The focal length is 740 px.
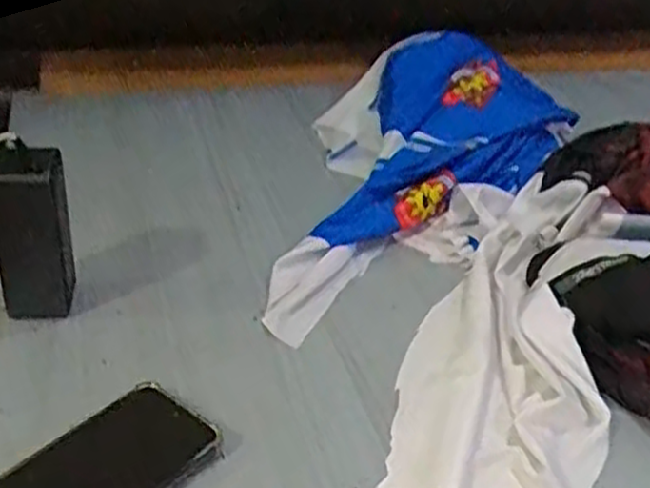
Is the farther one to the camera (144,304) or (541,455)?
(144,304)

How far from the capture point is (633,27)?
1.242 meters

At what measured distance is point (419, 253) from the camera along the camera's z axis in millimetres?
695

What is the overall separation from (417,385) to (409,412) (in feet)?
0.090

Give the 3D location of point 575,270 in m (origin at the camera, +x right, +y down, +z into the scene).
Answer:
(0.193, 0.020, 0.581)

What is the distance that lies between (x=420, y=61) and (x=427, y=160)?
160mm

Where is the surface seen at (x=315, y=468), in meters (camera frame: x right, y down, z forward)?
(-0.006, 0.145, 0.480)

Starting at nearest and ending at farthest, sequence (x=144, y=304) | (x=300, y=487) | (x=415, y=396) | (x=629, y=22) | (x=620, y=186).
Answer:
(x=300, y=487) → (x=415, y=396) → (x=144, y=304) → (x=620, y=186) → (x=629, y=22)

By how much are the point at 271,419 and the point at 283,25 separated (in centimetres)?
53.2

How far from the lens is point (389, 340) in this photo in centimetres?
59.0

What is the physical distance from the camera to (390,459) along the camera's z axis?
485 mm

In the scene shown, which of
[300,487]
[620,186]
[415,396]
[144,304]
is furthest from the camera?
[620,186]

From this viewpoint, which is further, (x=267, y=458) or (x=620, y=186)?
(x=620, y=186)

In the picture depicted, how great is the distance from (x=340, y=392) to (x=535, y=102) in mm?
427

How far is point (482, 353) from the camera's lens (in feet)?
1.882

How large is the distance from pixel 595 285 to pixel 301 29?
51.7 cm

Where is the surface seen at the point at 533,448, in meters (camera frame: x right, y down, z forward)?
(0.137, 0.135, 0.496)

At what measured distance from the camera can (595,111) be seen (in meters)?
1.269

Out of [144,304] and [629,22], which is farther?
[629,22]

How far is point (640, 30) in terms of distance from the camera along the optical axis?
4.098 feet

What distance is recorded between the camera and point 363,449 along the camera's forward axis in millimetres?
492

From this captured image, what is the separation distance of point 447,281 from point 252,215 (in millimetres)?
441

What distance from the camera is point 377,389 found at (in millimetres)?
541
